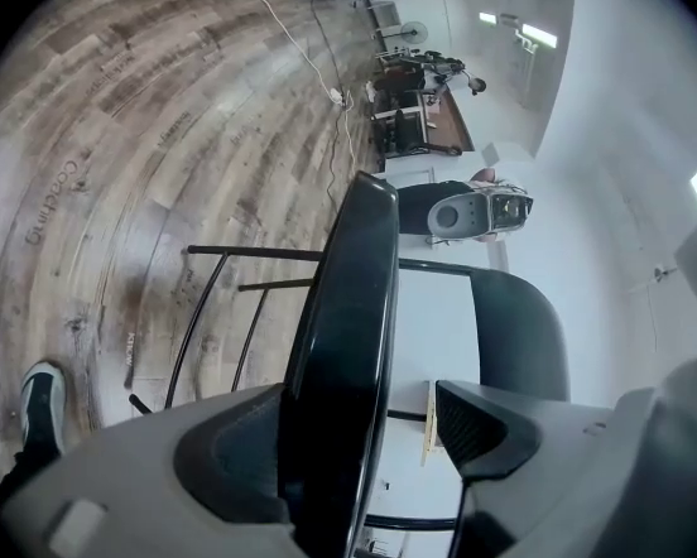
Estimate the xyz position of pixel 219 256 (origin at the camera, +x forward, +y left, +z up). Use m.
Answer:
(0.607, 0.453, 0.082)

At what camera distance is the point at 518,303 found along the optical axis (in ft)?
0.86

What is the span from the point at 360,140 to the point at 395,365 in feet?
8.40

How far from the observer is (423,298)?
2.03m

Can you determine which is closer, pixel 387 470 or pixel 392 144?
pixel 387 470

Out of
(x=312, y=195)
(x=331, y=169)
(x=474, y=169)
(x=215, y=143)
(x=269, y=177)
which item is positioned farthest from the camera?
(x=474, y=169)

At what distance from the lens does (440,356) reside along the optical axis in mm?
1766

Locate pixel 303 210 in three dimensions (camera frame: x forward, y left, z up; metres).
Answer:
(1.058, 0.257, 0.394)

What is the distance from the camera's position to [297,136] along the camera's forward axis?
0.97 meters

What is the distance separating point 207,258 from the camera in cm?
56.7

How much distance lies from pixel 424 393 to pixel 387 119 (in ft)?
12.11

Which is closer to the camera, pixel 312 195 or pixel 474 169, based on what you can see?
pixel 312 195

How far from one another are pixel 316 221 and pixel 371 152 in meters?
1.84

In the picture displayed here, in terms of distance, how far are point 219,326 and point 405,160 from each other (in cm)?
306.8

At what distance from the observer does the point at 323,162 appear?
1.25m

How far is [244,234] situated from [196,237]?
0.20m

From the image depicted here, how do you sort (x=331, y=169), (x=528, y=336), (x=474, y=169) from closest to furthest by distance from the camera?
(x=528, y=336) < (x=331, y=169) < (x=474, y=169)

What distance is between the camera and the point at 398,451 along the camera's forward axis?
160.2 cm

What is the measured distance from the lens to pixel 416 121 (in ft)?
7.14

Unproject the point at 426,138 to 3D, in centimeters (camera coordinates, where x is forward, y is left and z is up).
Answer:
(246.5, -115.3, 220.4)

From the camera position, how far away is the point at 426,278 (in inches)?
82.34

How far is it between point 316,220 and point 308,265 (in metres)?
0.30

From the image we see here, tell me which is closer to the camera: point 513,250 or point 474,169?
point 513,250
